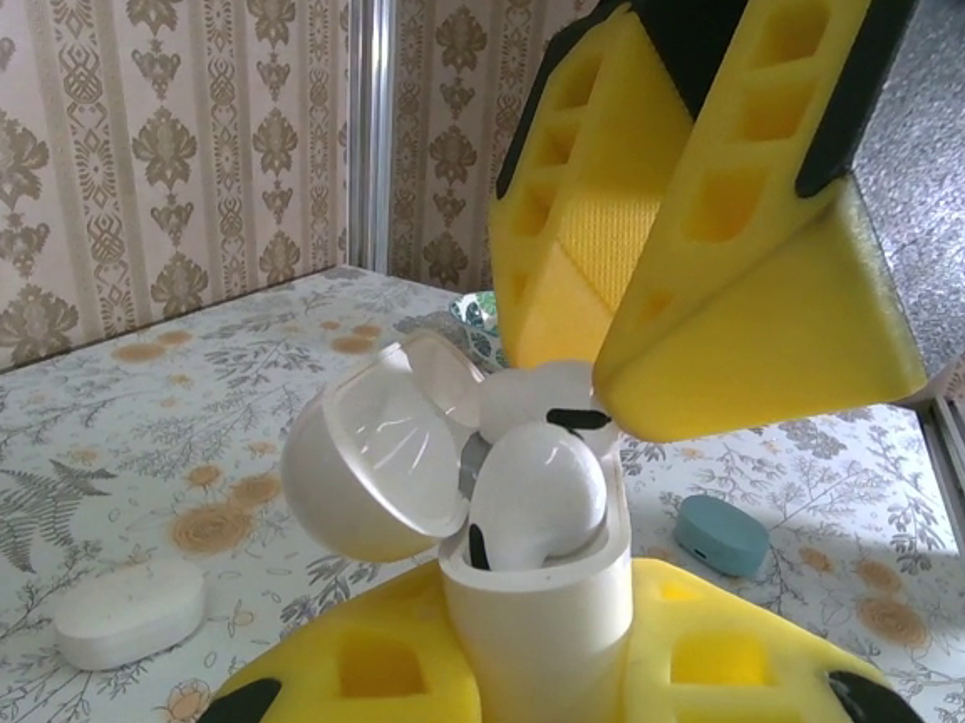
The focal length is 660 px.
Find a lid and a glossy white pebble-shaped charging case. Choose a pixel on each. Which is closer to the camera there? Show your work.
Lid: pixel (371, 469), depth ≈ 6.4 cm
Glossy white pebble-shaped charging case: pixel (121, 616), depth ≈ 28.3 cm
Compare the depths: 6.4 < 28.3
Closer: lid
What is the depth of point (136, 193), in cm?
59.1
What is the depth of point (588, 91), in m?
0.117
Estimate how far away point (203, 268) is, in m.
0.680
